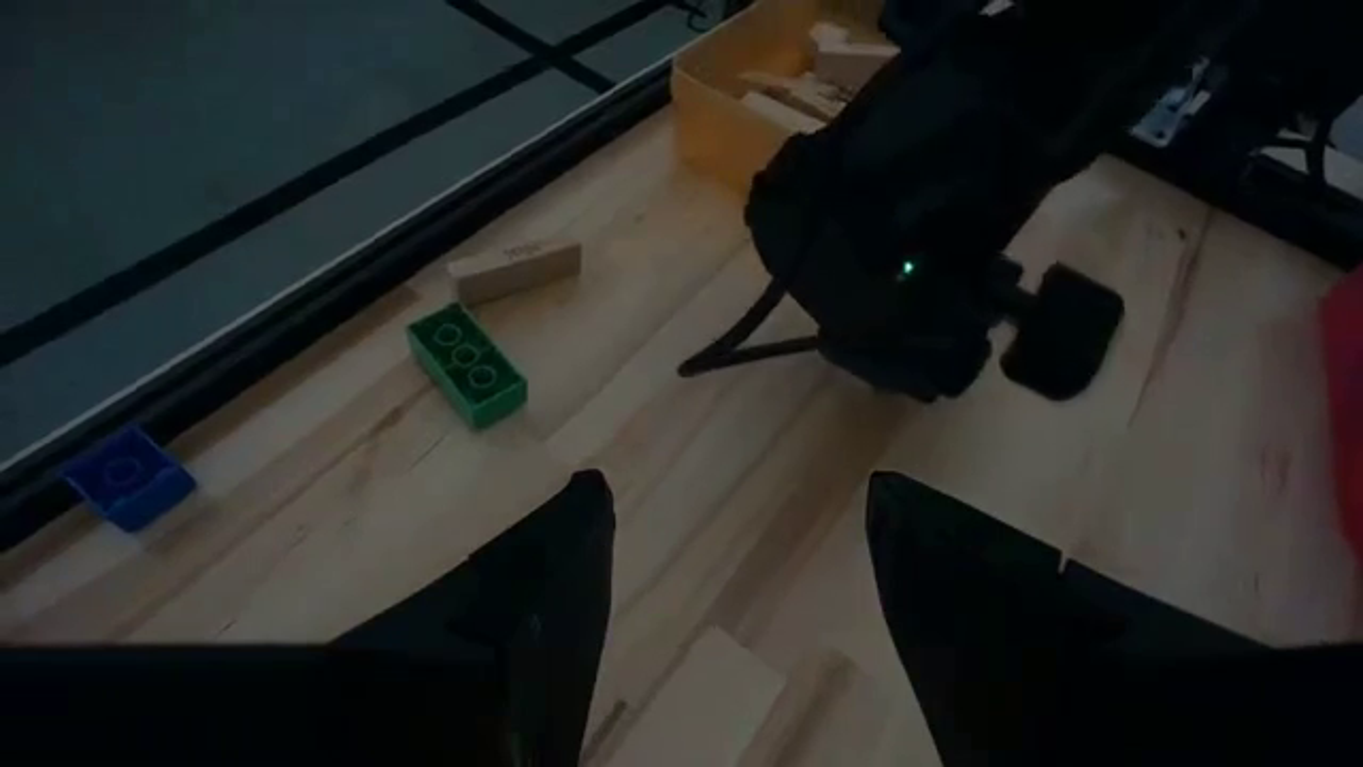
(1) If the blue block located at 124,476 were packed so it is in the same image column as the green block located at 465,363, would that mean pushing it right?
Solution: Yes.
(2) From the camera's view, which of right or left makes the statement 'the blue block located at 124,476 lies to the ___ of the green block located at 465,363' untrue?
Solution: Right.
